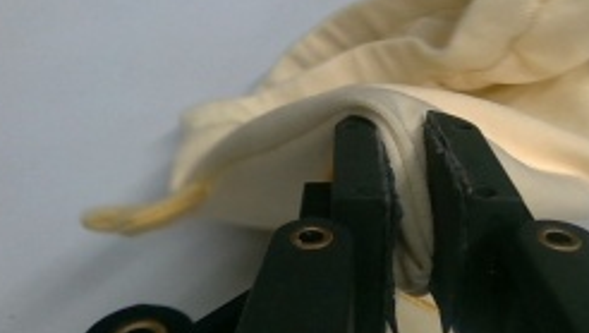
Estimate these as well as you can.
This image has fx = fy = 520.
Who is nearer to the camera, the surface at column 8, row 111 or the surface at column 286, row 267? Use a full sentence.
Comparing how far the surface at column 8, row 111 and the surface at column 286, row 267 are from the camera, the nearer is the surface at column 286, row 267.
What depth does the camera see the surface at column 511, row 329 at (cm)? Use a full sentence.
Along the camera's viewing axis, the surface at column 511, row 329 is 7.4 centimeters out.
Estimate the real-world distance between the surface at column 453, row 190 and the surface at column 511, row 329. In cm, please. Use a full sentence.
The distance separating the surface at column 453, row 190 and the surface at column 511, row 329 is roughly 2.2 centimeters.
